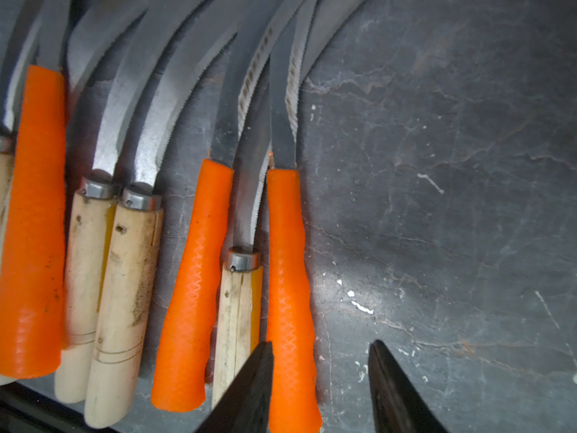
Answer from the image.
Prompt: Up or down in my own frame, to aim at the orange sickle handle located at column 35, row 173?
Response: Up.

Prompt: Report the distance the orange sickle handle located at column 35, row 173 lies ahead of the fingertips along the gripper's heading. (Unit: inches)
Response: 2.0 in.

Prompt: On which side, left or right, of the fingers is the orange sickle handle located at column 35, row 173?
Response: Left.

